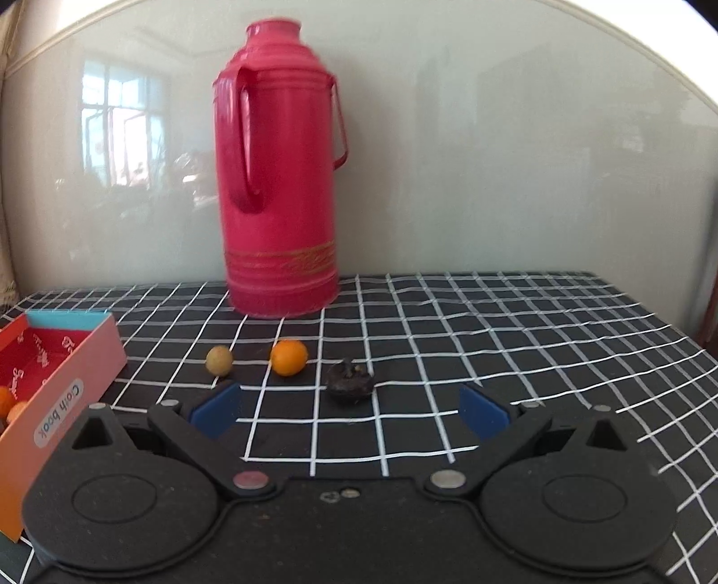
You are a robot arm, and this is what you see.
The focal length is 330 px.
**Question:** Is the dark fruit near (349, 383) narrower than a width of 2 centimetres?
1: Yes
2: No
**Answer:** 2: No

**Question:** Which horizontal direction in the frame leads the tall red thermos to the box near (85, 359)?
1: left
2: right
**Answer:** 1: left

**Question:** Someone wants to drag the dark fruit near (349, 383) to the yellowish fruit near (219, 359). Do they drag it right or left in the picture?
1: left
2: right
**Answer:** 1: left

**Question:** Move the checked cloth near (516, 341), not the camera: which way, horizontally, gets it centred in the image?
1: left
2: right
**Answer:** 1: left

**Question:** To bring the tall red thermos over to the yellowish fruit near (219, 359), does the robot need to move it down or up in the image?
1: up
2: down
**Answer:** 2: down

